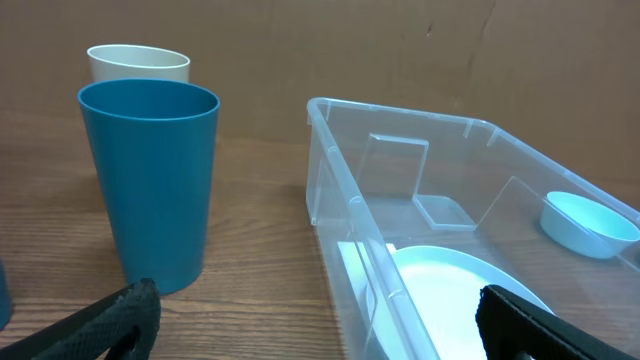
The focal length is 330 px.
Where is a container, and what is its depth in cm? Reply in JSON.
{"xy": [425, 179], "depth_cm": 49.7}
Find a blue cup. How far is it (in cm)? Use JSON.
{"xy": [154, 233], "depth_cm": 24.3}
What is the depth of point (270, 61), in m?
0.545
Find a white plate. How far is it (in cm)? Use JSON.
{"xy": [445, 275], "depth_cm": 33.7}
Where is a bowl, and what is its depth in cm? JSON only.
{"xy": [585, 226], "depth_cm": 31.1}
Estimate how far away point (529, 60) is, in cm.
60.0
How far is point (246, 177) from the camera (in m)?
0.482
